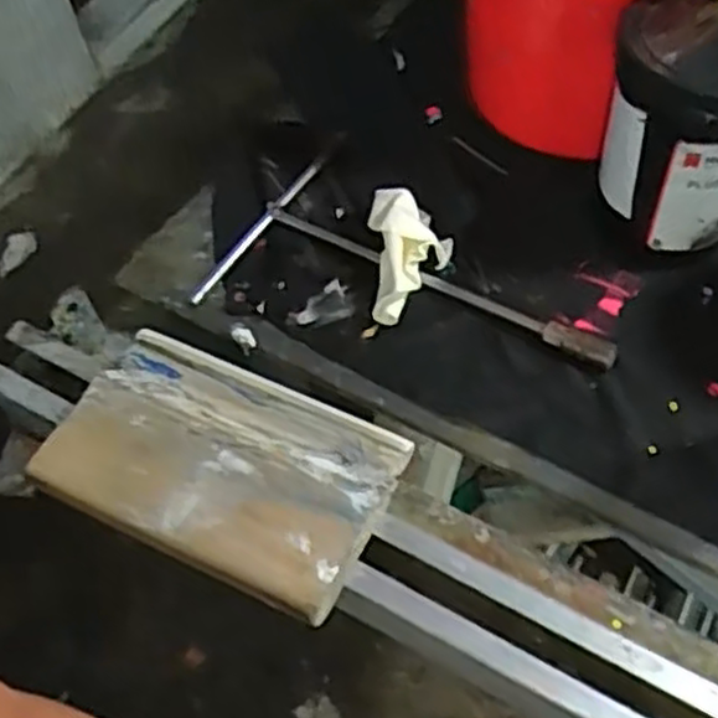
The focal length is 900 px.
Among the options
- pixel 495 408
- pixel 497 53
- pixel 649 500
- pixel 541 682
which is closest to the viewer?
pixel 541 682

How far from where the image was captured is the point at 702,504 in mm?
519

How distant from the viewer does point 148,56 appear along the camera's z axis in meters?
2.060

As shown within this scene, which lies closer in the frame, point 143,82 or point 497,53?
point 497,53

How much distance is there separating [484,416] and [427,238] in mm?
132

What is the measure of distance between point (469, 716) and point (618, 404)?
30.60 inches

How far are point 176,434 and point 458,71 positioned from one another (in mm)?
371

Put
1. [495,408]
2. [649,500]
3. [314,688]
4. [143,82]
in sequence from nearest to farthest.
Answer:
[649,500]
[495,408]
[314,688]
[143,82]

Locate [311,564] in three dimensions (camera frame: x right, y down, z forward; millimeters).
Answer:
(-24, 109, 480)

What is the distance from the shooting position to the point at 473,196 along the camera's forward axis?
26.96 inches

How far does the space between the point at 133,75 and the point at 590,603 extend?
1.836 meters

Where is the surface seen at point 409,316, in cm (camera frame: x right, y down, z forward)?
(3.5, -2.9, 61.5)

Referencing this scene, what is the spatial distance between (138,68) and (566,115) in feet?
5.323

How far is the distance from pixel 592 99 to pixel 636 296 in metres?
0.142

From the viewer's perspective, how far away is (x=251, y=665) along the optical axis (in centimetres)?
128.0

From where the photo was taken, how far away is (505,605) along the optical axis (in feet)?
1.563

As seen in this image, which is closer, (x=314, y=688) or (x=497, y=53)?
(x=497, y=53)

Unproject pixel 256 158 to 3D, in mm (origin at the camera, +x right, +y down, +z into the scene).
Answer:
(-80, -159, 719)

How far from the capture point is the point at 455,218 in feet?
2.226

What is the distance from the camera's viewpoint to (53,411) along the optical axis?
0.575 meters

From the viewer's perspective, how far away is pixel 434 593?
0.488 m

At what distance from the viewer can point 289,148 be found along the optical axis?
2.358 ft

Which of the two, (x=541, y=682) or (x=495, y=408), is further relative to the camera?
(x=495, y=408)
